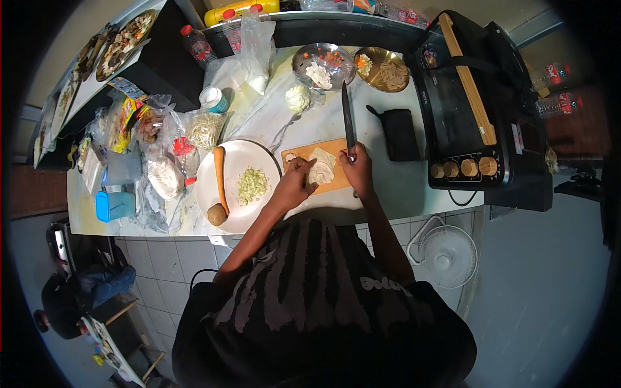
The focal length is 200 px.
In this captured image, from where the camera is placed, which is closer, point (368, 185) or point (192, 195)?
point (368, 185)

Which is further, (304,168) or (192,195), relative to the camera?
(192,195)

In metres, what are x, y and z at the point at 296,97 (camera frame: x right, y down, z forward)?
(-0.046, -0.275, 0.482)

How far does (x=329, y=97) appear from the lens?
1.748 ft

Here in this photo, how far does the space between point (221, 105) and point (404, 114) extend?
21.62 inches

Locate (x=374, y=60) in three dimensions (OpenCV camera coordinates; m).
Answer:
(0.207, -0.470, 0.526)

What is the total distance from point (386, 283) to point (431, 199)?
44.3cm

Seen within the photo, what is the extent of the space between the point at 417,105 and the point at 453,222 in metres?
1.469

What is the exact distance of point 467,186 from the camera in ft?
1.830

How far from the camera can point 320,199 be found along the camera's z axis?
549 mm

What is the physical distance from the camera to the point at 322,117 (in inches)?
21.13

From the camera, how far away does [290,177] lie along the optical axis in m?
0.453

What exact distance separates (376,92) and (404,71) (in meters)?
0.146

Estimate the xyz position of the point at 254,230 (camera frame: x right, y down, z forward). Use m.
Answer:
(-0.132, 0.067, 0.428)

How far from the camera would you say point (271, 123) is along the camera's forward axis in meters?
0.530

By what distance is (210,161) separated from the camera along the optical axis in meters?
0.497

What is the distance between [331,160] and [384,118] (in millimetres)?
217

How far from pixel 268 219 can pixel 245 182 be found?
0.512 feet

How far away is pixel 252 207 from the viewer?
536 millimetres

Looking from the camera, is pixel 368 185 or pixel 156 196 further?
pixel 156 196

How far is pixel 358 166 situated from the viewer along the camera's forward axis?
1.479ft
